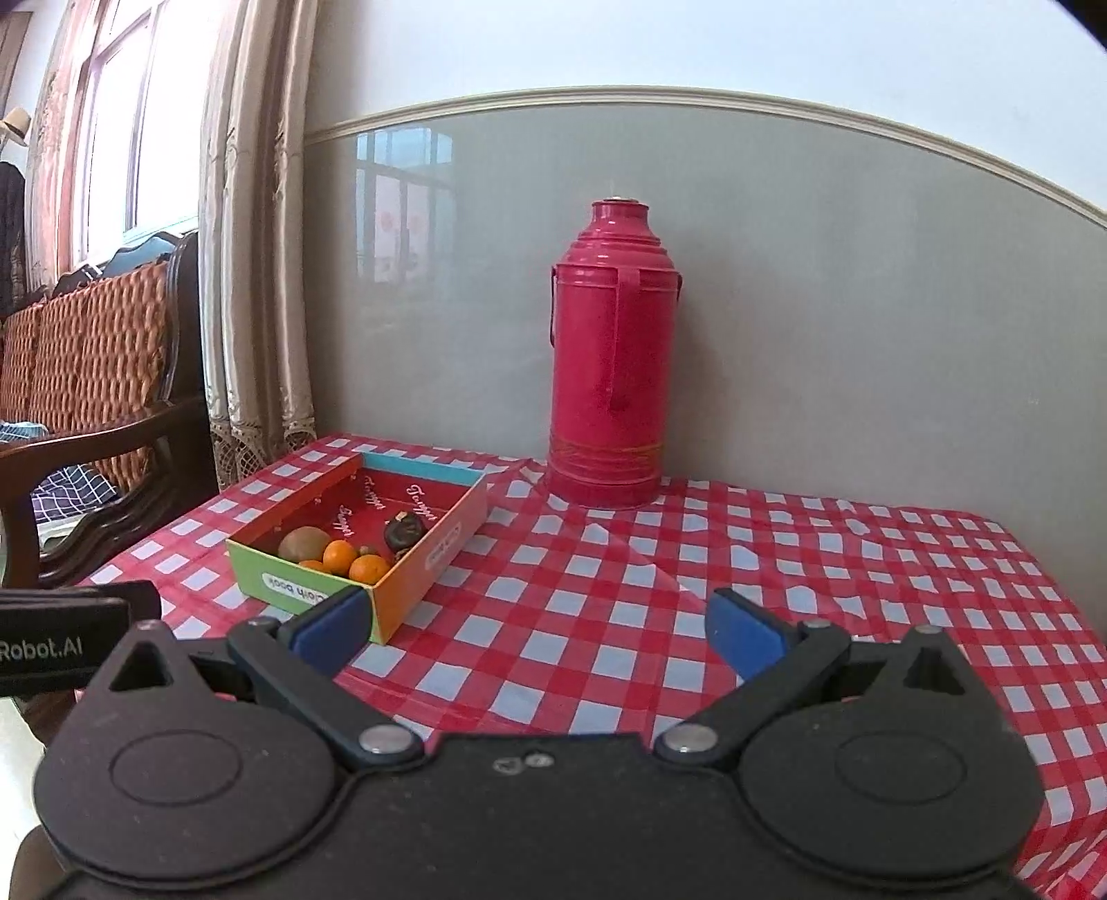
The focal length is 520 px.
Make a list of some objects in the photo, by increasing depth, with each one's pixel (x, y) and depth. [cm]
orange tangerine: [368, 569]; 41.0 cm
orange tangerine: [338, 556]; 41.8 cm
red checkered tablecloth: [555, 616]; 42.3 cm
brown kiwi fruit: [302, 543]; 42.6 cm
red thermos flask: [616, 289]; 48.9 cm
colorful cardboard box: [353, 502]; 57.9 cm
beige curtain: [257, 385]; 76.4 cm

